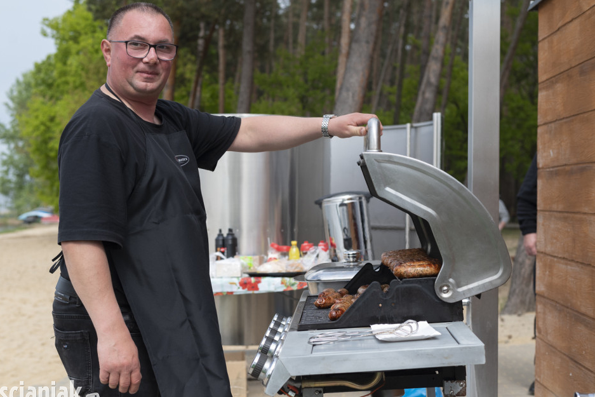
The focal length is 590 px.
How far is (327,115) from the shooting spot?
2.40 m

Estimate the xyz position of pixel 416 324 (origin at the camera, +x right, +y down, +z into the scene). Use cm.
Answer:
(34, 36, 168)

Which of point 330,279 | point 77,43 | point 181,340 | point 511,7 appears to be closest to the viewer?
point 181,340

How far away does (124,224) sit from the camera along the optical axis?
5.99ft

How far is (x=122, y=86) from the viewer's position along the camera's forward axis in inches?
80.2

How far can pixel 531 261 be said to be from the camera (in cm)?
764

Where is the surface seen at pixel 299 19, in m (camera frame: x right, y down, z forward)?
(0.10, -9.98, 32.82)

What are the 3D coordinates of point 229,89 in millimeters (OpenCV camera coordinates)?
(-2711, -4329, 23437)

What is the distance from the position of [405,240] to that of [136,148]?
155 inches

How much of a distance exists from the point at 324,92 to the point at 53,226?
26.7m

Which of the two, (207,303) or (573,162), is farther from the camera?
(573,162)

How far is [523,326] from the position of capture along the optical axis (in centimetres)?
733

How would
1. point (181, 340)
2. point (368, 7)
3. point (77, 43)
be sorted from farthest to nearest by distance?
point (77, 43)
point (368, 7)
point (181, 340)

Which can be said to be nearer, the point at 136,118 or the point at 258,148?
the point at 136,118

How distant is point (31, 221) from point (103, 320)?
47.5 meters

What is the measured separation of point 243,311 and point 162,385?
3315mm

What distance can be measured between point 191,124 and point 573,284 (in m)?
1.86

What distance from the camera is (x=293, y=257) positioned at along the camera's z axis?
4.93 meters

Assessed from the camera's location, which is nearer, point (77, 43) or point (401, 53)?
point (401, 53)

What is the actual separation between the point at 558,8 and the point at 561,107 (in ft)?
1.58

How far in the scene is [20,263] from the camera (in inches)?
680

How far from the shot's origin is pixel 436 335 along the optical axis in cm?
163

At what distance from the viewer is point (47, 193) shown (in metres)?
30.9
